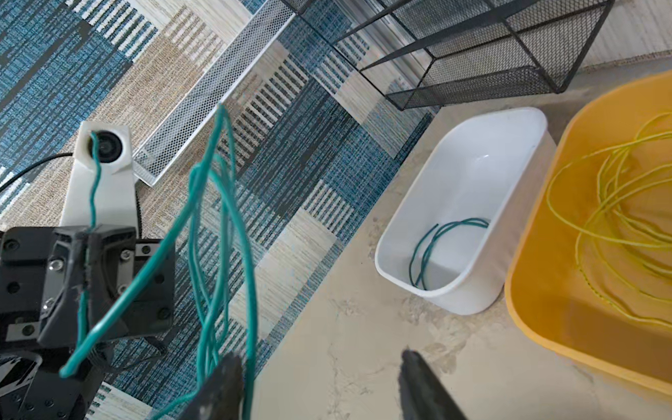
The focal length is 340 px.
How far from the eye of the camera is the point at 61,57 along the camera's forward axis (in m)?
0.533

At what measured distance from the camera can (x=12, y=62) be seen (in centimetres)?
51.1

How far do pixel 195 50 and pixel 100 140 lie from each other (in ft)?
1.446

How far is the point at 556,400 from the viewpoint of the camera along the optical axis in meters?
0.291

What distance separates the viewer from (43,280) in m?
0.214

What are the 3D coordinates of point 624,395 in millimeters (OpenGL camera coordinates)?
(203, -121, -263)

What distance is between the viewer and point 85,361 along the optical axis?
0.294 meters

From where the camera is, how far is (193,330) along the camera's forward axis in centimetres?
69.2

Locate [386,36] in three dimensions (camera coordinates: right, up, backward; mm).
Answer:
(102, 330, -672)

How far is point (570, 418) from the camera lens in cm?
27.9

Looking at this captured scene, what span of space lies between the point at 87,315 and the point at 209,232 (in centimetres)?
49.6

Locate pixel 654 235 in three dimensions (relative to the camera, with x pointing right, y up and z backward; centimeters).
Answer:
(26.4, -1.8, -29.9)

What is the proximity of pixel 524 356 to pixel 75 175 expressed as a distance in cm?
39.3

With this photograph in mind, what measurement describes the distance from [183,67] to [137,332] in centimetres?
52.0

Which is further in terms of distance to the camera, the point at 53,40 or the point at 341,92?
the point at 341,92

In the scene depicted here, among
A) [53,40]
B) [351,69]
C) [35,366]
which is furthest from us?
[351,69]

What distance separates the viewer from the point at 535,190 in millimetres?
364

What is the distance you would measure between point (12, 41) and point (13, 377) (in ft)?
1.676

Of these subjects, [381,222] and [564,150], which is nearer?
[564,150]

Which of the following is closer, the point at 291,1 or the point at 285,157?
the point at 291,1

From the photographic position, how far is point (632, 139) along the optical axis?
0.340 metres

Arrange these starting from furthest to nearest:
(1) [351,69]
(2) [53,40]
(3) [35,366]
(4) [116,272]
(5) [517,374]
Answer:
(1) [351,69]
(2) [53,40]
(5) [517,374]
(3) [35,366]
(4) [116,272]

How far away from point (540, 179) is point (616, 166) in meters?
0.063
